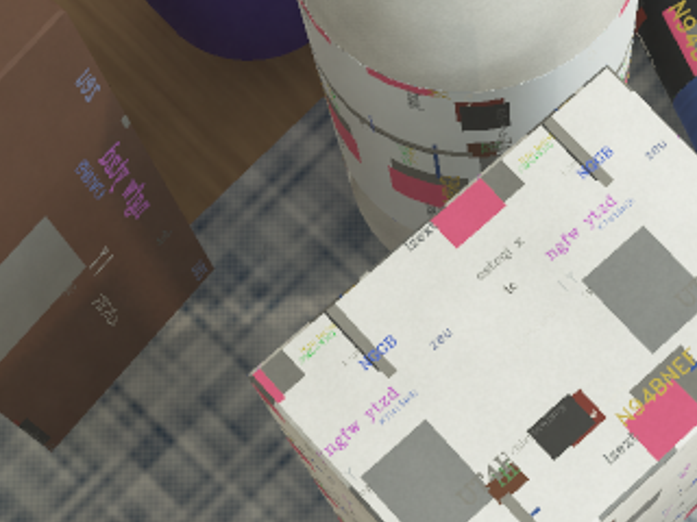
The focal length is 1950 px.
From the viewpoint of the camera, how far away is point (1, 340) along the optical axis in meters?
0.46

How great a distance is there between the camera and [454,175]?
451mm

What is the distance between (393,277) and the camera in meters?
0.36

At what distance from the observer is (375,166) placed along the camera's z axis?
471mm

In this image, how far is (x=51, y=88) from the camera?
393mm

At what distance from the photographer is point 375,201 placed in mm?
505

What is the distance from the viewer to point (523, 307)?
356 millimetres

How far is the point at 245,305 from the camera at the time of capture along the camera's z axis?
0.55m
